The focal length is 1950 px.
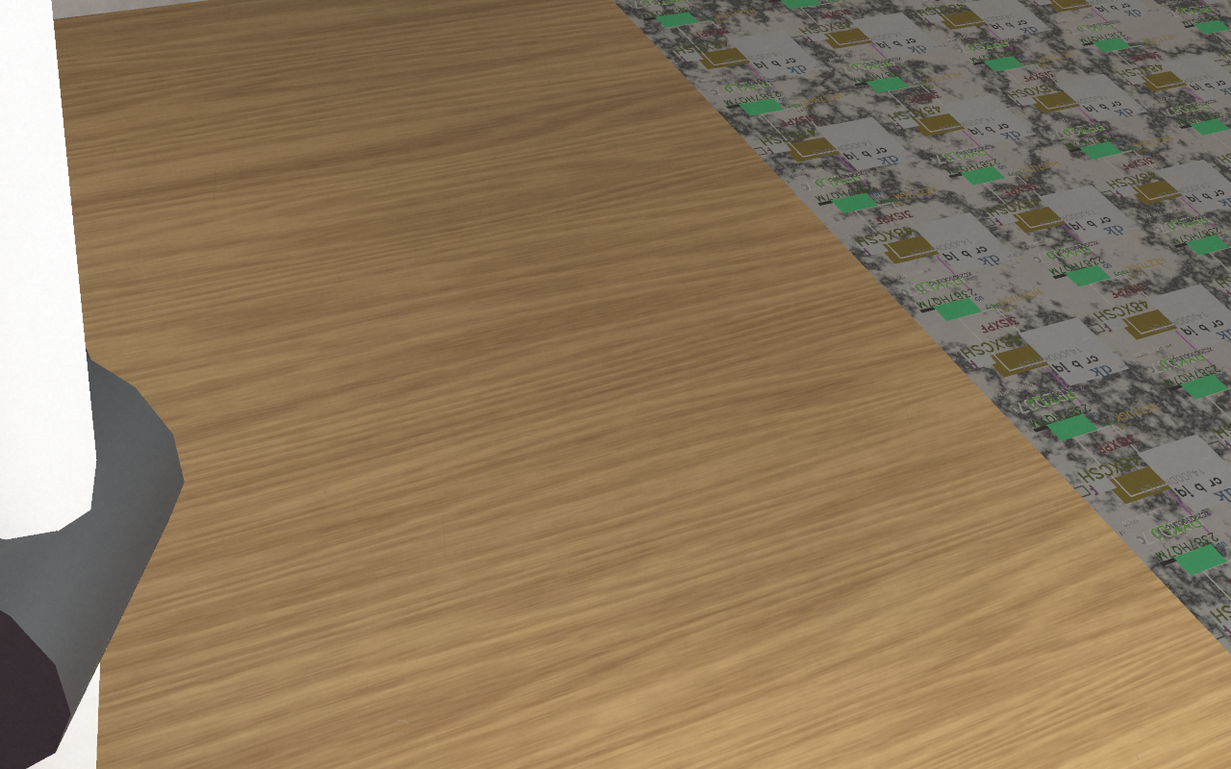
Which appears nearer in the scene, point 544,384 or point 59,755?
point 59,755

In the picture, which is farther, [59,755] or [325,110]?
[325,110]

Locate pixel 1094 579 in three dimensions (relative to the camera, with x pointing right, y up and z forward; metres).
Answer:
(0.189, -0.077, 0.770)

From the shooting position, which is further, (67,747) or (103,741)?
(103,741)

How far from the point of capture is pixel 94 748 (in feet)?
1.525

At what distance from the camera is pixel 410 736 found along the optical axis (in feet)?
2.124

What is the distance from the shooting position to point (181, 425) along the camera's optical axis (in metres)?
0.734

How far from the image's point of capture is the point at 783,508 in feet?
2.508

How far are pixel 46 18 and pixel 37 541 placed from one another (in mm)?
110

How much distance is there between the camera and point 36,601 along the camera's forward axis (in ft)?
1.254

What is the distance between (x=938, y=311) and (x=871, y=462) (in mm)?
1395

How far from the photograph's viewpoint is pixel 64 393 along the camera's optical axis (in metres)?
0.378

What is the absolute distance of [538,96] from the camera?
94.7 centimetres

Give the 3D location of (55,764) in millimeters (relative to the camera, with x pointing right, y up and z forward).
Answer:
(-126, -86, 440)

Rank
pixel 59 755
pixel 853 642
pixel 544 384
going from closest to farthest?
1. pixel 59 755
2. pixel 853 642
3. pixel 544 384

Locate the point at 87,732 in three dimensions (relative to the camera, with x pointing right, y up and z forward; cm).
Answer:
(-12.1, -8.0, 44.8)

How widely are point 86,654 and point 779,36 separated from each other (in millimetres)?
2228

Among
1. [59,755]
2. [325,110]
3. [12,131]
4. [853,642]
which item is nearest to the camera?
[12,131]

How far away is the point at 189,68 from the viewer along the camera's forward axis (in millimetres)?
907

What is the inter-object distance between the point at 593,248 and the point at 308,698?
286 mm

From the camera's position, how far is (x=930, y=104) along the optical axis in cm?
248.9

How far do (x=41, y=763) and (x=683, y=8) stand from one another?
2.198 metres

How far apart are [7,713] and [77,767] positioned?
0.061 metres
